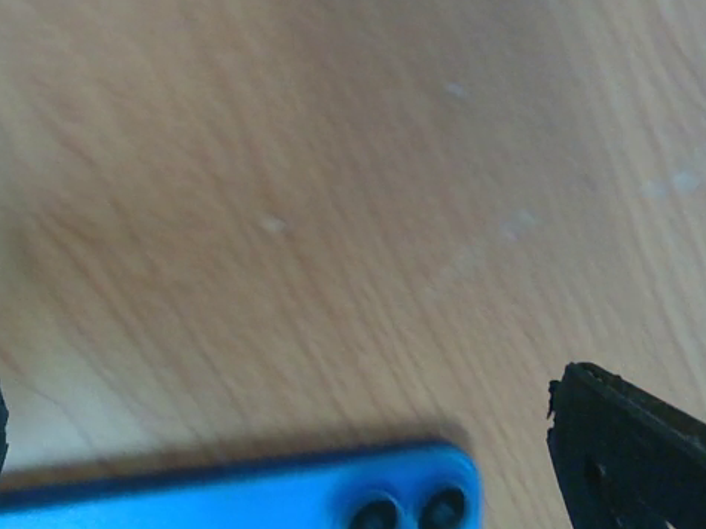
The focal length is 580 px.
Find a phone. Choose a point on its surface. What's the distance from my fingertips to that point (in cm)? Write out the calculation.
Where the fingertips would meet: at (276, 400), depth: about 9.5 cm
Phone: at (413, 491), depth: about 13.6 cm
Forward = object depth - fingertip depth = 13.6 - 9.5 = 4.1 cm
Right of the fingertips: about 3.3 cm
Down from the fingertips: about 3.6 cm
Distance = sqrt(forward^2 + right^2 + down^2) = sqrt(4.1^2 + 3.3^2 + 3.6^2) = 6.4 cm
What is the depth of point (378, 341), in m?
0.14
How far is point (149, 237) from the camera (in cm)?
12.4
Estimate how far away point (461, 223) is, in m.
0.14
